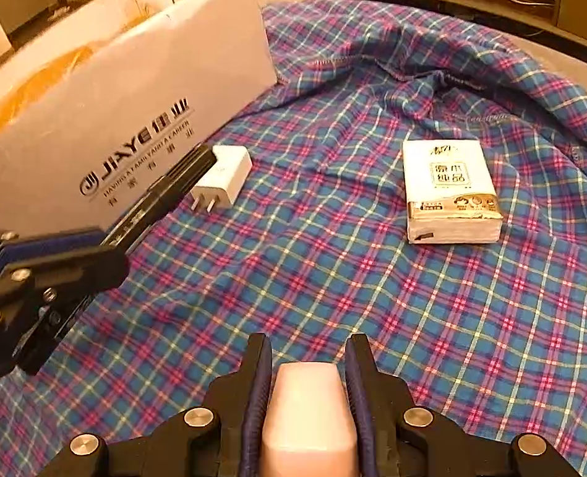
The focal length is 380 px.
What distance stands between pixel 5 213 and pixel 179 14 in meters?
0.18

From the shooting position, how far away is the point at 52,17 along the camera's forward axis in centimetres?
352.8

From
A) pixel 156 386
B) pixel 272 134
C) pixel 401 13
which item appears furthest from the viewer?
pixel 401 13

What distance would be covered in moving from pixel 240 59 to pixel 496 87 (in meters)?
0.21

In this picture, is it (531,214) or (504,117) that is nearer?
(531,214)

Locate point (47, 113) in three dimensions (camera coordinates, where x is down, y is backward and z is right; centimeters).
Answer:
(-7.7, -18.9, -15.1)

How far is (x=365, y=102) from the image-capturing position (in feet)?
0.98

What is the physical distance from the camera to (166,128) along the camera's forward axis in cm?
27.2

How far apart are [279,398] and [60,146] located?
0.21 meters

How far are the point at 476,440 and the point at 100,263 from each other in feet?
0.45

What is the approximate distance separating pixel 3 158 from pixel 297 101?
0.802ft

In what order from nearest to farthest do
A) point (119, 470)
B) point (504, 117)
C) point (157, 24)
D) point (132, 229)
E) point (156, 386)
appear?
point (119, 470), point (132, 229), point (156, 386), point (157, 24), point (504, 117)

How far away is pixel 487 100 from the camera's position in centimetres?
26.2

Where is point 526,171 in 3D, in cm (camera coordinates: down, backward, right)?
(-4.8, -22.5, 16.1)

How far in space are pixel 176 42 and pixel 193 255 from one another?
0.503ft

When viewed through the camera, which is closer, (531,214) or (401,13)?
(531,214)

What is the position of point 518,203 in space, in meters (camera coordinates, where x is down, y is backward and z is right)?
(-0.023, -0.213, 0.143)

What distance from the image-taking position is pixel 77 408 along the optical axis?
0.594 ft

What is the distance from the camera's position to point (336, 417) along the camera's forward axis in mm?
86

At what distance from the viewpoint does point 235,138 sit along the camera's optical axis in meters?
0.31

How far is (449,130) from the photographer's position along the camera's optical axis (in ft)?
0.82

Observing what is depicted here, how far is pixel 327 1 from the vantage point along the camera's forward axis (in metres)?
0.42

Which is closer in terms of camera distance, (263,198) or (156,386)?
(156,386)
